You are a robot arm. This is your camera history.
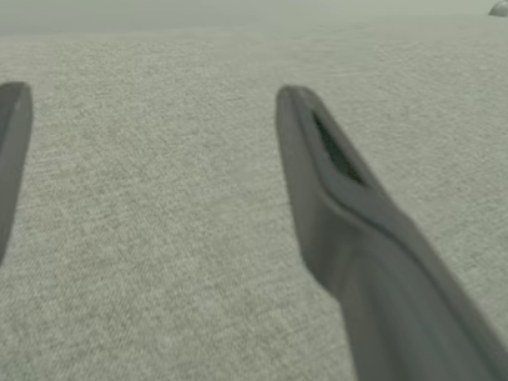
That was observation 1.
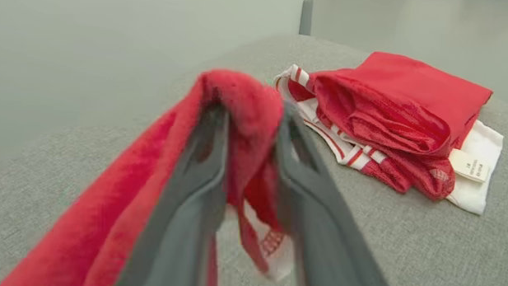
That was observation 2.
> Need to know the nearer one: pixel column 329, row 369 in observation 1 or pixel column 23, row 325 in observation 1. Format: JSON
{"answer": "pixel column 23, row 325 in observation 1"}
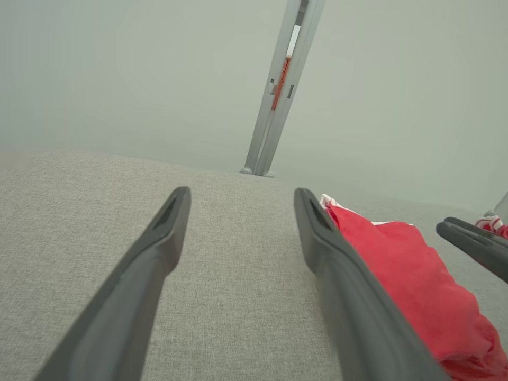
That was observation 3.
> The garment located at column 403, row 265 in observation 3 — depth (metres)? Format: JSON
{"answer_m": 0.254}
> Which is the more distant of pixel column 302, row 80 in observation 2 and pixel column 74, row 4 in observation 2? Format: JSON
{"answer": "pixel column 74, row 4 in observation 2"}
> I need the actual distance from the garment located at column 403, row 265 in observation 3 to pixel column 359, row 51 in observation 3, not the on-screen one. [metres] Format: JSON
{"answer_m": 0.603}
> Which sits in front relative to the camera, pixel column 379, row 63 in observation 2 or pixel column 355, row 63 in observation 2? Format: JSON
{"answer": "pixel column 379, row 63 in observation 2"}
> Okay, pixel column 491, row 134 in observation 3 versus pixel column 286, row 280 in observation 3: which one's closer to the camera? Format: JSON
{"answer": "pixel column 286, row 280 in observation 3"}
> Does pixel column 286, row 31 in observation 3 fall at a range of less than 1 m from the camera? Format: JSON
{"answer": true}
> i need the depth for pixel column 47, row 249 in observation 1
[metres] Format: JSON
{"answer_m": 0.171}
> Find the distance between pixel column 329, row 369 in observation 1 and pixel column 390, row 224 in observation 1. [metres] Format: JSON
{"answer_m": 0.102}
